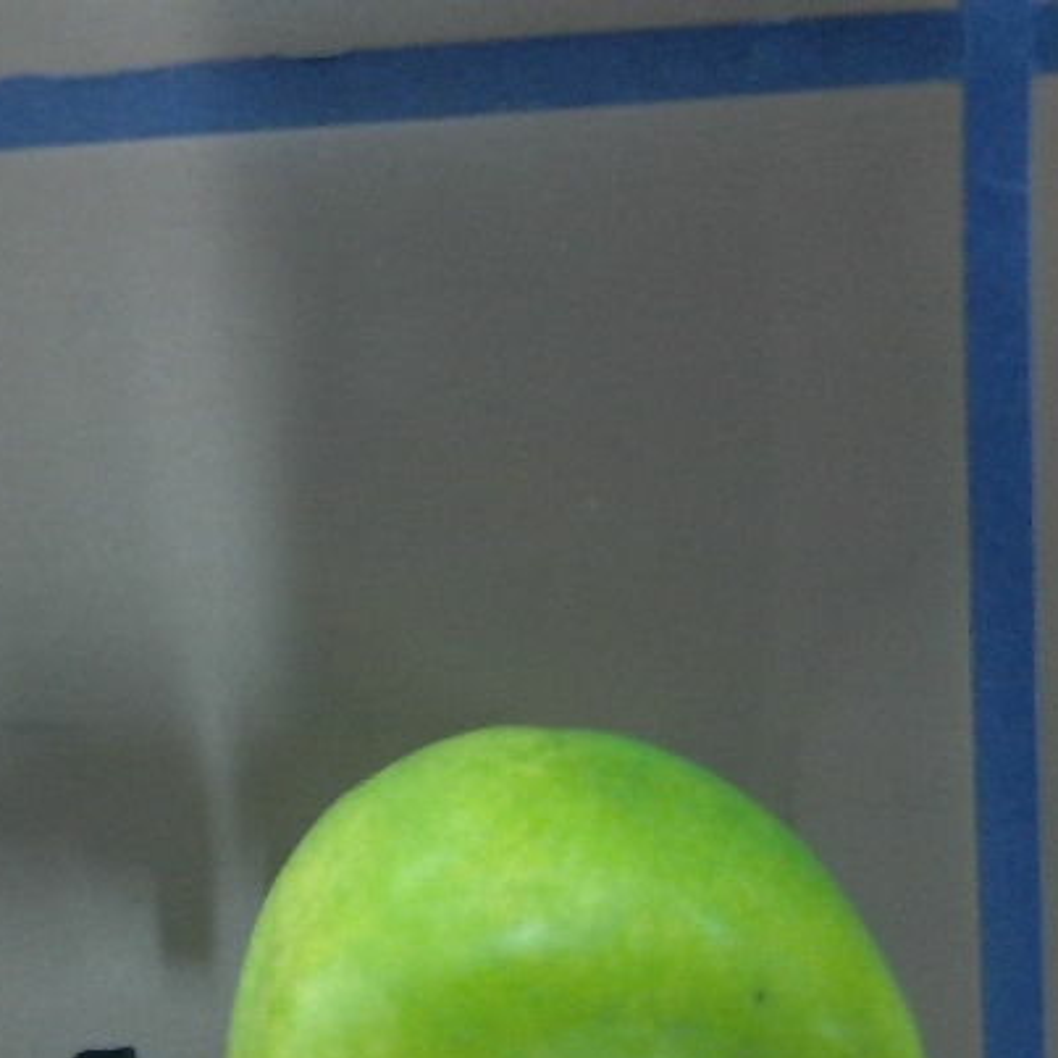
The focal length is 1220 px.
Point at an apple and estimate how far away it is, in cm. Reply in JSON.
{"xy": [563, 1009], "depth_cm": 12.6}
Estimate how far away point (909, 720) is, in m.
0.181
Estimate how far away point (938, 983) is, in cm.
18.7
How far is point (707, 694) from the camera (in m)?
0.179
